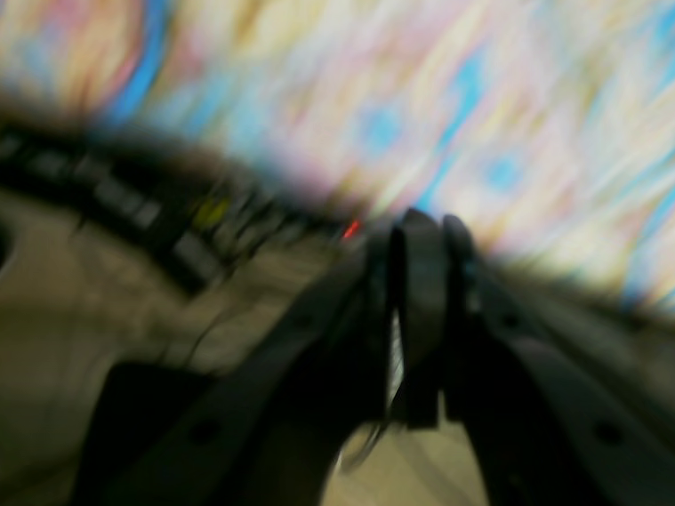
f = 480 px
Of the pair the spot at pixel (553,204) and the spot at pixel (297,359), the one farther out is the spot at pixel (553,204).
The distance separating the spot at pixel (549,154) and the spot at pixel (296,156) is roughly 0.08m.
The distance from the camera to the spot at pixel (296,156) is 0.14m.
